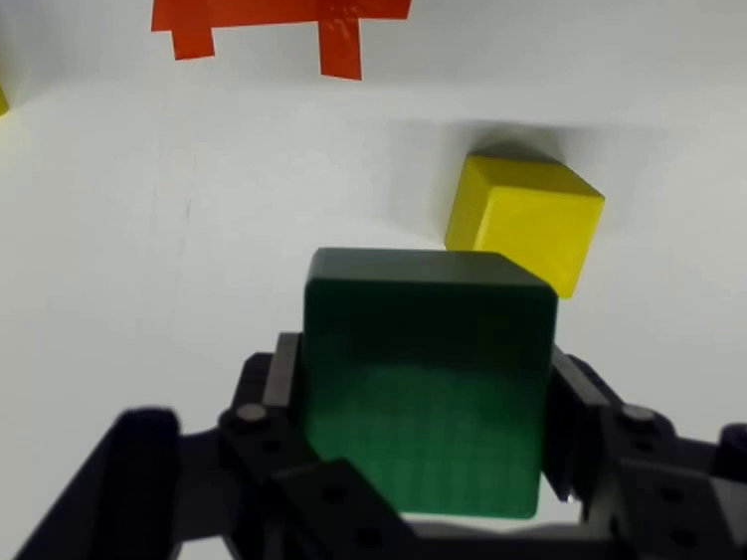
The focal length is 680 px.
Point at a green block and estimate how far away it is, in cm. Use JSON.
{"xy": [430, 322], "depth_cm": 14.1}
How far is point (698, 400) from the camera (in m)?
0.389
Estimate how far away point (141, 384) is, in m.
0.401
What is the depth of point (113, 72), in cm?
32.1
